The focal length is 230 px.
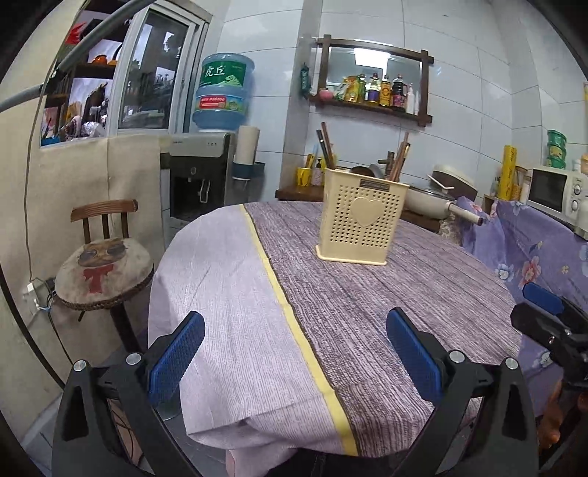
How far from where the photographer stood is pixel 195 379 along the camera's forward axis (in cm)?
15.9

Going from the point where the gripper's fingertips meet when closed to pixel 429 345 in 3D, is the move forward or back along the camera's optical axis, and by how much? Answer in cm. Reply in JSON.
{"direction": "back", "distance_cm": 5.8}

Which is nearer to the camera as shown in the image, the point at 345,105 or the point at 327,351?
the point at 327,351

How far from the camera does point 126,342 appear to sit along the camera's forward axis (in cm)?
52.8

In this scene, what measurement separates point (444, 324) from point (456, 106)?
150.4 cm

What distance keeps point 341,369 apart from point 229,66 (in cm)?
109.5

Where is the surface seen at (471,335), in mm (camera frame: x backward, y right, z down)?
(-217, 239, 121)

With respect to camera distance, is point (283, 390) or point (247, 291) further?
point (247, 291)

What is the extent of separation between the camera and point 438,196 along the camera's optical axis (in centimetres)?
82.2

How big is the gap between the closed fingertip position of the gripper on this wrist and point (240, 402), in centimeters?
9.9

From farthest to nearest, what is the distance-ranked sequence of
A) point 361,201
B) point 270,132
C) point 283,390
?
point 270,132
point 361,201
point 283,390

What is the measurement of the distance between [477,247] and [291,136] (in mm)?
1053

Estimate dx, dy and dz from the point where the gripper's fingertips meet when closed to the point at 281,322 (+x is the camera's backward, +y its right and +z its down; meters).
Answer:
(-0.103, -0.014, 0.048)

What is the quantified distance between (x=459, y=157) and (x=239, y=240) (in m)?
1.458

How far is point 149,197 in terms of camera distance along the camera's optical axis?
851mm

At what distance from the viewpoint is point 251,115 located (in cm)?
99.5

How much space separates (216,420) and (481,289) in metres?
0.495

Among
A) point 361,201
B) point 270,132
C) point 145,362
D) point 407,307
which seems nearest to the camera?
point 145,362

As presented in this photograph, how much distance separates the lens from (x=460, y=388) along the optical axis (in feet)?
0.149

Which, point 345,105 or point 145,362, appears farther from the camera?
point 345,105

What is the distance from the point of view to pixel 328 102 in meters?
1.173

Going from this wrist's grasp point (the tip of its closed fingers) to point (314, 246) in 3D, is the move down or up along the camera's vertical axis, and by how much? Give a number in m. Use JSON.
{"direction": "up", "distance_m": 0.034}

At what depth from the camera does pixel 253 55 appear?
0.862 m

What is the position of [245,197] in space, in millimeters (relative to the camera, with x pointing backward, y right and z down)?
(-1096, -248, -245)

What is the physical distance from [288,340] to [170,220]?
40.02 inches

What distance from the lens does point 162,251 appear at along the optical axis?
1.021 meters

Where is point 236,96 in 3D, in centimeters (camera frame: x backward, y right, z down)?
(-81.6, -25.7, -66.6)
